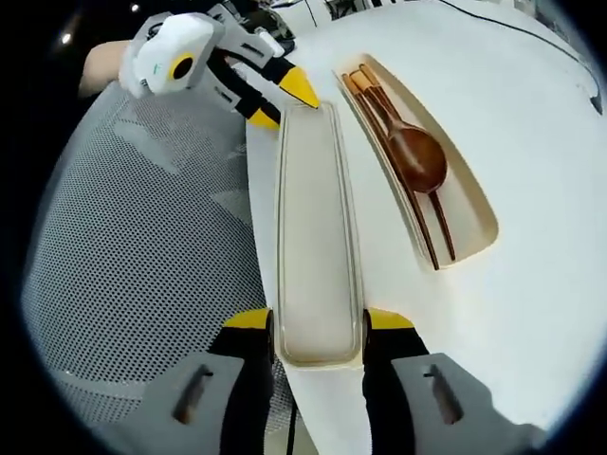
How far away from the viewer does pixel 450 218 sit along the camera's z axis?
11.1 centimetres

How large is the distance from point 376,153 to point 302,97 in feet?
0.289

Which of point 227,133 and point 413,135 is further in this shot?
point 227,133

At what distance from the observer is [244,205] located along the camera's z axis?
23.0cm

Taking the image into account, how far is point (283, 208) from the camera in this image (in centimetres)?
15.0

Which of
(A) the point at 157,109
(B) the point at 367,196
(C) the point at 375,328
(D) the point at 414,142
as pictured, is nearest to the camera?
(C) the point at 375,328

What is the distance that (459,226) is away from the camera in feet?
0.347

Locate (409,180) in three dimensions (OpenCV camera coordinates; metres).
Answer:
(0.059, -0.026, 0.112)

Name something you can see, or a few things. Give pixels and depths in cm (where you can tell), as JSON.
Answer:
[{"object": "white table", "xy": [531, 313]}, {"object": "wooden spoon", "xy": [422, 155], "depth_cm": 11.0}]

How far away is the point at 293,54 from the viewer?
31.0cm

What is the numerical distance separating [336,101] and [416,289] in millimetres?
204

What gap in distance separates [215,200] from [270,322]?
165mm

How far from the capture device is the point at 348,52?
226mm

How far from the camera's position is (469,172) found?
10.1 centimetres

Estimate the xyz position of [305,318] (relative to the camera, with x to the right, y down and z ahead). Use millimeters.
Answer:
(-4, 61, 120)

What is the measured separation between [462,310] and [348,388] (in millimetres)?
97

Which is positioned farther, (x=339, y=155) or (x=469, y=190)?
(x=339, y=155)

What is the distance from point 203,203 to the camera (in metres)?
0.197
